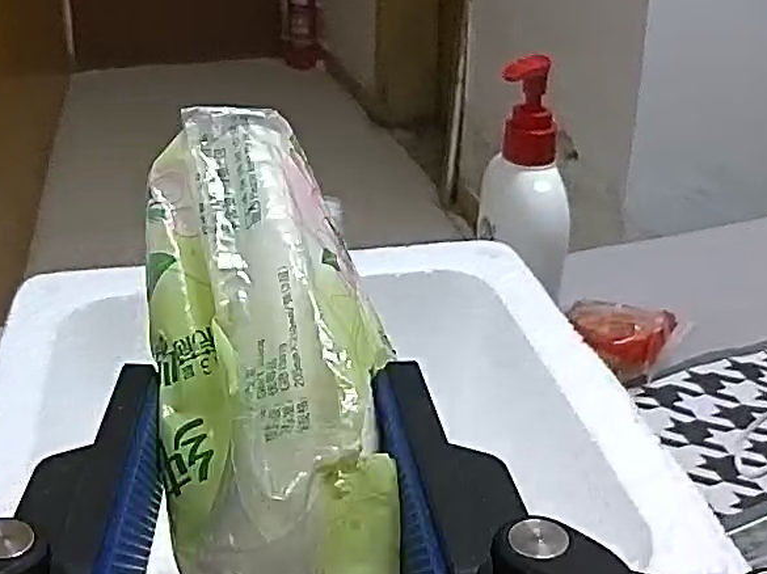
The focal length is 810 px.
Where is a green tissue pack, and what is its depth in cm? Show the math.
Position in the image: (262, 379)
Edges: (161, 373), (385, 364)
Span in the image = √((385 − 161)² + (373 − 364)²) = 224 px
True span ≈ 3.1 cm
Distance = focal length × true span / span in the image = 810 × 3.1 / 224 = 11.2 cm
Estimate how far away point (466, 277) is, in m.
0.266
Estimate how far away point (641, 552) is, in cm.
15.3
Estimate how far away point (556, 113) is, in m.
1.730
